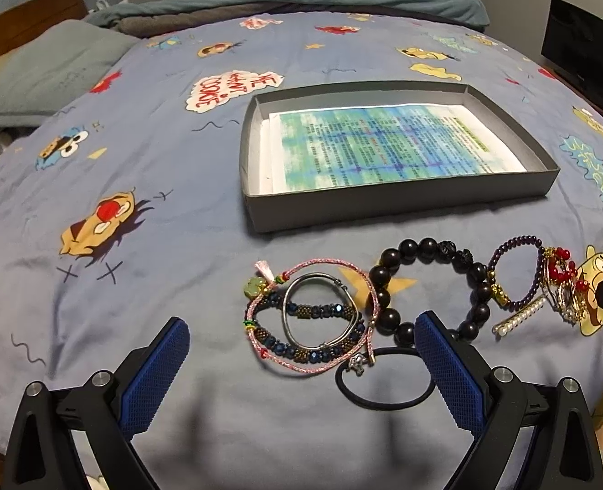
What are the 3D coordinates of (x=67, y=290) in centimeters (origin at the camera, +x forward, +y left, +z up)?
(17.2, 19.6, -3.9)

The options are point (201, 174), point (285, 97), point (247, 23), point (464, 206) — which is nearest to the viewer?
point (464, 206)

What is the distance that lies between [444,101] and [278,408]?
0.390 m

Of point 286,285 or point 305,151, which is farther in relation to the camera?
point 305,151

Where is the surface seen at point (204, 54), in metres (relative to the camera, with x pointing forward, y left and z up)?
(0.530, 0.233, 0.456)

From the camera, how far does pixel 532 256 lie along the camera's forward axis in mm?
171

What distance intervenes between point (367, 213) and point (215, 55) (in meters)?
0.564

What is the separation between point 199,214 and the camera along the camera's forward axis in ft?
0.721

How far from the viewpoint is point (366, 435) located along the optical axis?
5.13 inches

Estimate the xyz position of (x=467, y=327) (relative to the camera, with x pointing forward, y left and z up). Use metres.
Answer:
(0.151, -0.106, -0.054)

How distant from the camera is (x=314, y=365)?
6.09 inches

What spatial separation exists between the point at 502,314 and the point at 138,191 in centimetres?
33.7

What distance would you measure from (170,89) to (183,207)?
0.332m

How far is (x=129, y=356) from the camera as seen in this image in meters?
0.077

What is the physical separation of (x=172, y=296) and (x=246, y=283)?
2.02 inches

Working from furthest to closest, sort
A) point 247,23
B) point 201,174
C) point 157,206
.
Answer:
1. point 247,23
2. point 201,174
3. point 157,206

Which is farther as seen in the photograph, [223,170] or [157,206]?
[223,170]

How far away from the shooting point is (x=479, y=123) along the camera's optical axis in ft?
0.931

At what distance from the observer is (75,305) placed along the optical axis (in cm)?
16.6

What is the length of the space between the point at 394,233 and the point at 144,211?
0.213 meters

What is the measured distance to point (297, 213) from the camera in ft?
0.627

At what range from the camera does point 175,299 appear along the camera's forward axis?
0.561 feet

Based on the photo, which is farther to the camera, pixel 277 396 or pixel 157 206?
pixel 157 206
